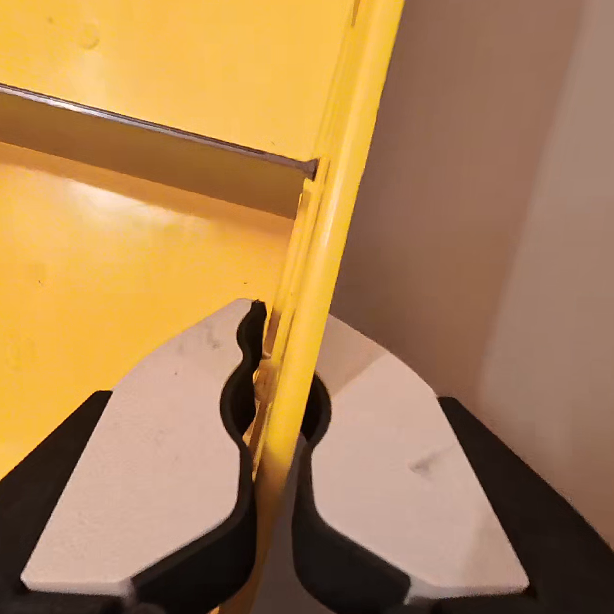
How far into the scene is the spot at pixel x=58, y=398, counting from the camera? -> 0.185 m
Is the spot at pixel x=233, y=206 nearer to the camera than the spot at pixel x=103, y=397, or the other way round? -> the spot at pixel x=103, y=397
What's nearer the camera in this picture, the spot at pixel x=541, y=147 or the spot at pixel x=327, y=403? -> the spot at pixel x=327, y=403
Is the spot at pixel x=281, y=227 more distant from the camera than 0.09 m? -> yep
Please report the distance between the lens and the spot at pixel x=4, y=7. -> 0.188 m
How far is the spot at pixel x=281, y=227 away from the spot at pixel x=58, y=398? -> 0.105 m
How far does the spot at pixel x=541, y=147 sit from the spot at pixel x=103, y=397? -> 0.166 m
